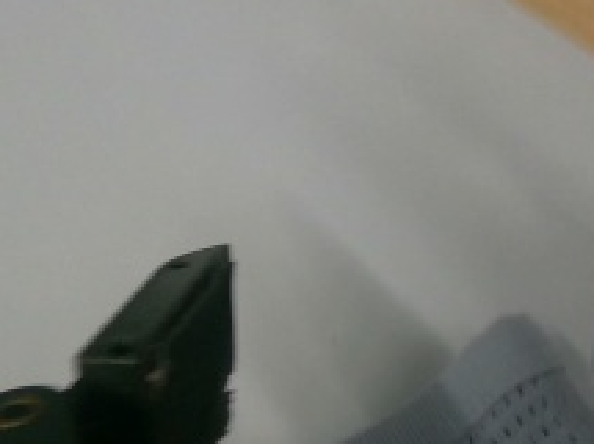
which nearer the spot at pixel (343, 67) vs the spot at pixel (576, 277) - The spot at pixel (576, 277)
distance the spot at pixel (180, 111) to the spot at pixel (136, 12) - 5.1 cm
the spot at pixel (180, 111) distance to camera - 19.6 cm
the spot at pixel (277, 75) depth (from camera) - 19.6 cm
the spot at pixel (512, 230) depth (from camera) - 15.6 cm
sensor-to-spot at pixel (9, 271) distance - 18.0 cm
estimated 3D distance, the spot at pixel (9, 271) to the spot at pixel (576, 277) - 15.6 cm
